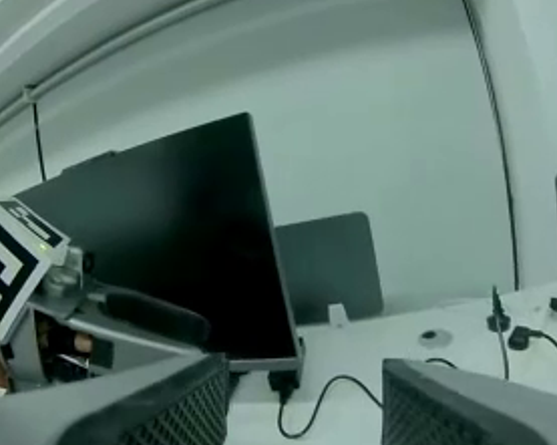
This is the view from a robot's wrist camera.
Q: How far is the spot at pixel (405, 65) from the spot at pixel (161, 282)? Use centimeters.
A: 84.2 centimeters
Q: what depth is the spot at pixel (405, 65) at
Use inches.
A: 30.6 inches
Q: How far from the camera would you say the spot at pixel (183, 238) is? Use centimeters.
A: 38.2 centimeters
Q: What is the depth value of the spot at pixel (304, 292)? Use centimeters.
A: 66.5 centimeters
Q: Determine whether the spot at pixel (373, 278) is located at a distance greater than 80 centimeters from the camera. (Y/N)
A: N
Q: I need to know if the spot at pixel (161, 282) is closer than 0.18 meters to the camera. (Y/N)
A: N
